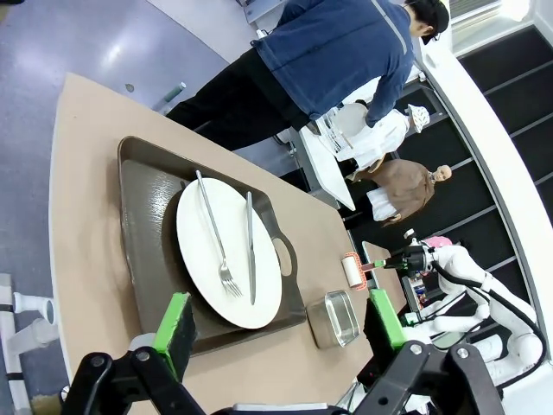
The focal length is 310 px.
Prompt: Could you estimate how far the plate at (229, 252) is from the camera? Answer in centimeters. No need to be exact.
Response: 49

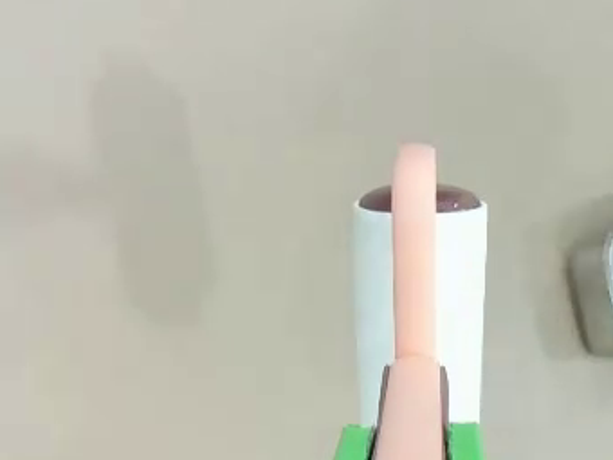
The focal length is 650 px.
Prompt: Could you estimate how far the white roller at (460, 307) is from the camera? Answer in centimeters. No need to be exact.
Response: 19

